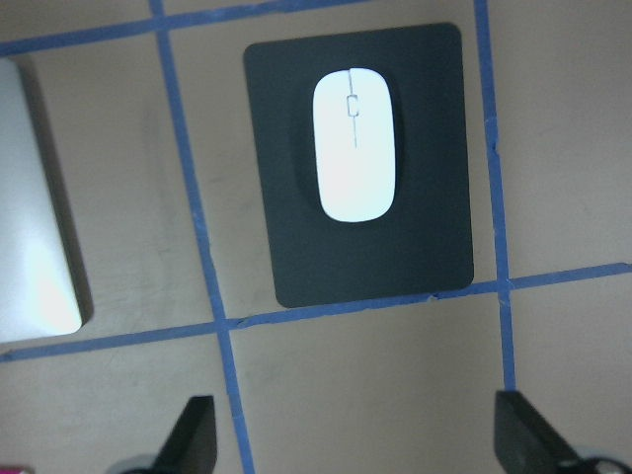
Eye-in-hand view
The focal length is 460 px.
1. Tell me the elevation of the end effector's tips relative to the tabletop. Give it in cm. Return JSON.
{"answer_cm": 21.4}
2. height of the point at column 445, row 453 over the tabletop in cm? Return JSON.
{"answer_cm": 0.0}
